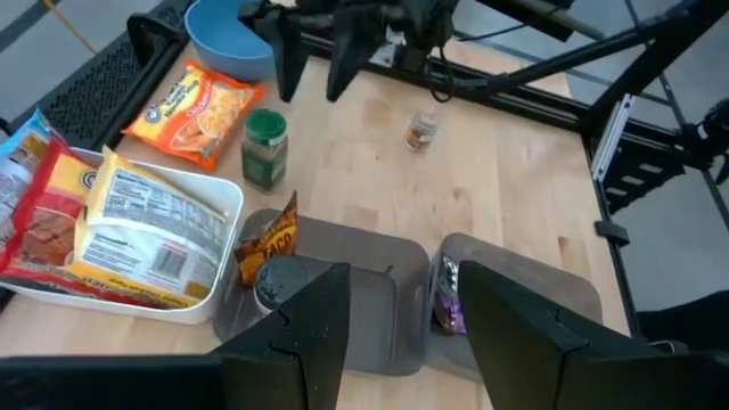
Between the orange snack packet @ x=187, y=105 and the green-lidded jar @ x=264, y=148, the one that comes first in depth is the green-lidded jar.
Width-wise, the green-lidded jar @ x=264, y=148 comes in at 52 millimetres.
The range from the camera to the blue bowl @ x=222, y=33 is 562 millimetres.
